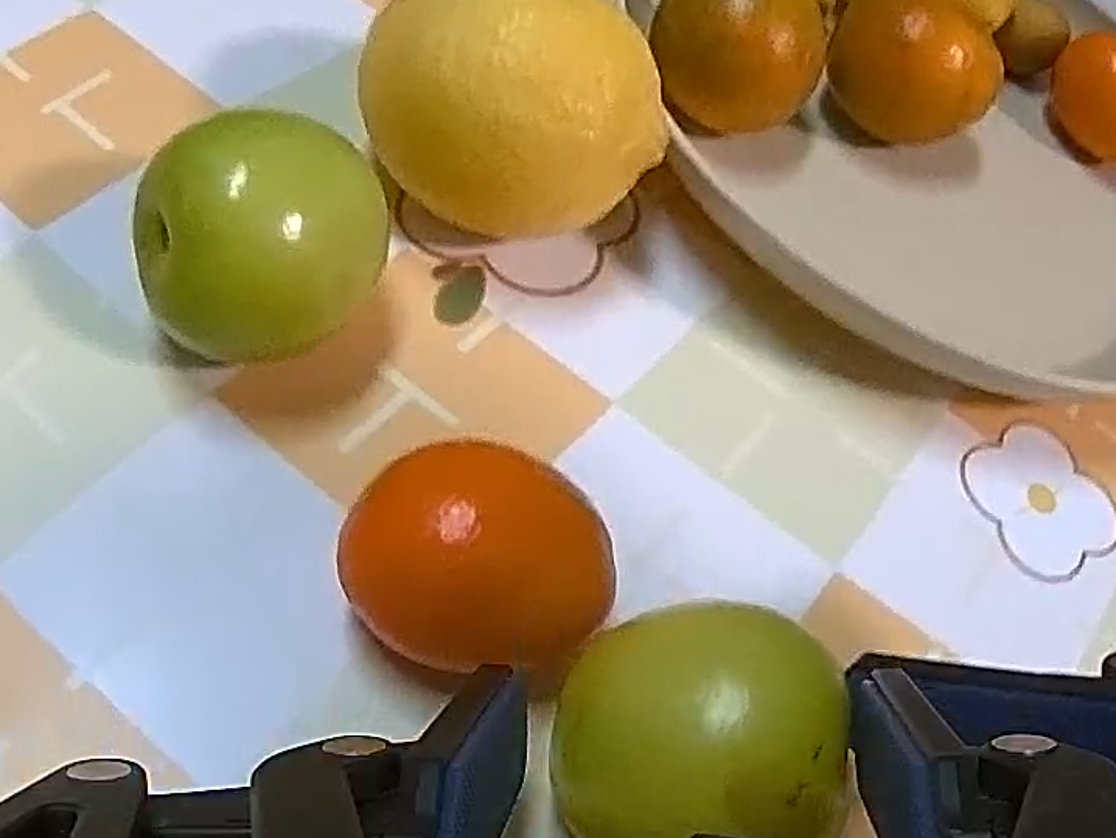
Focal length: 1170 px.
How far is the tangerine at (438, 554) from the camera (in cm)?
18.2
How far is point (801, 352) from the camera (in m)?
0.258
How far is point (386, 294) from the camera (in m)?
0.229
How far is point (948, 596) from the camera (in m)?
0.232
